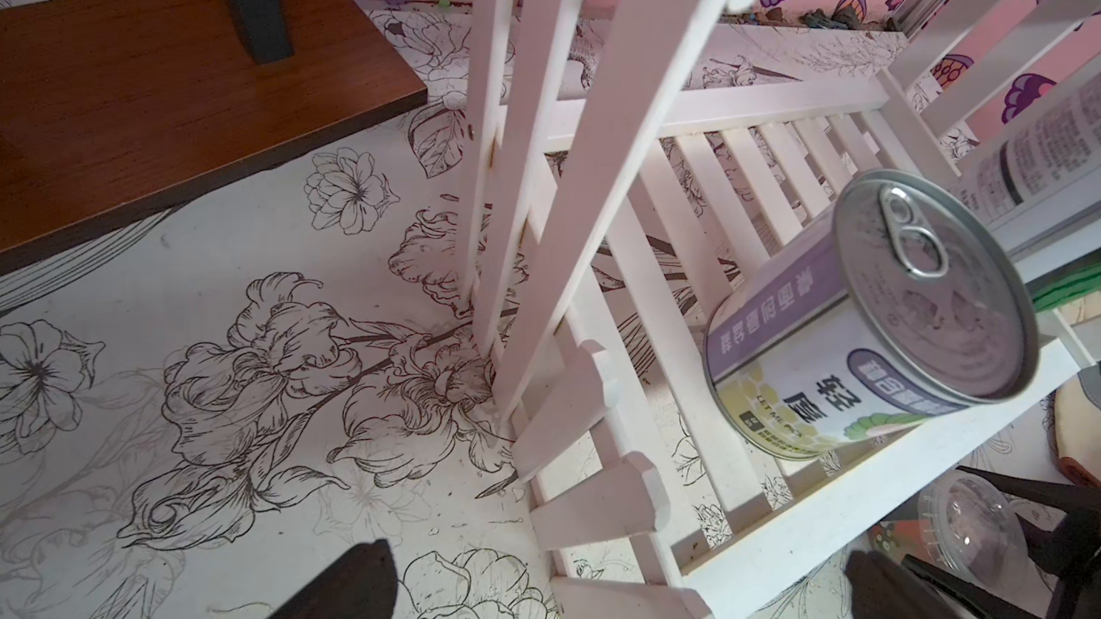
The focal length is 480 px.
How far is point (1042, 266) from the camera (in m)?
0.202
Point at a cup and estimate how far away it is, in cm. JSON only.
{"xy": [970, 525], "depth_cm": 30.1}
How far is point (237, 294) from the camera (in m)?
0.275
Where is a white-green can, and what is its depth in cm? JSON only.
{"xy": [869, 343], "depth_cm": 13.2}
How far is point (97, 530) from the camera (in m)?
0.218
